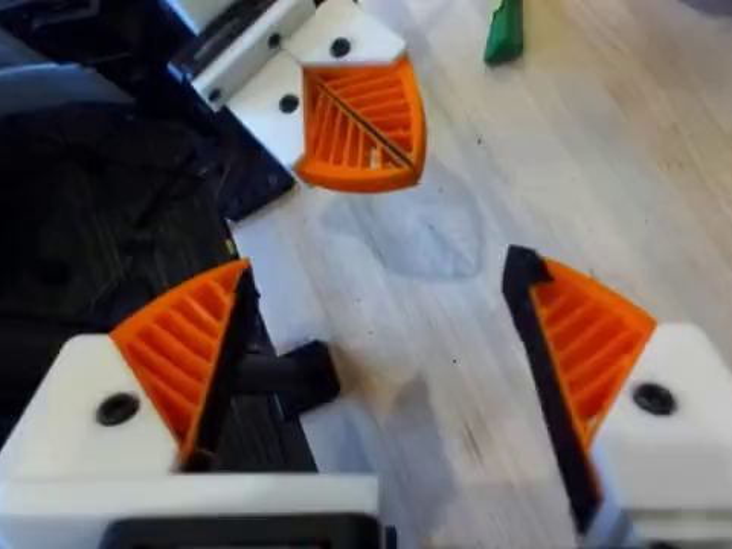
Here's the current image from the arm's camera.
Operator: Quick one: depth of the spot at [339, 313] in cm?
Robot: 45 cm
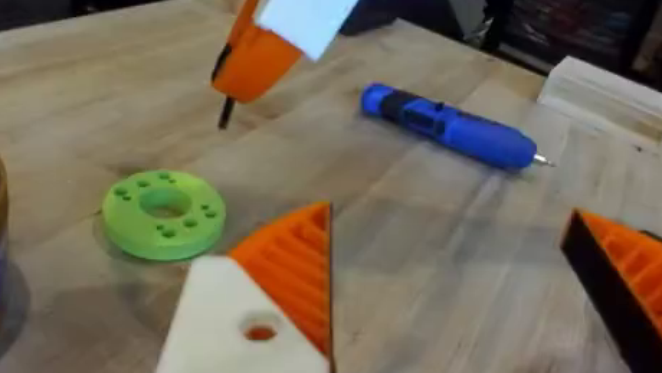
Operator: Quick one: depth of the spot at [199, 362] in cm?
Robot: 10 cm
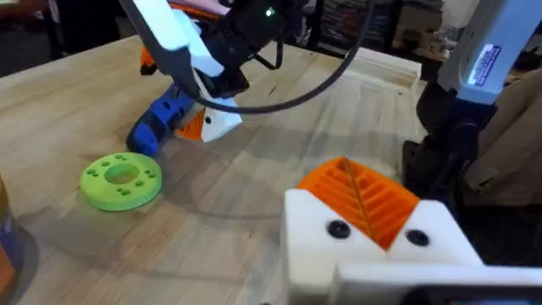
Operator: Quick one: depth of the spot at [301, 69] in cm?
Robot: 82 cm
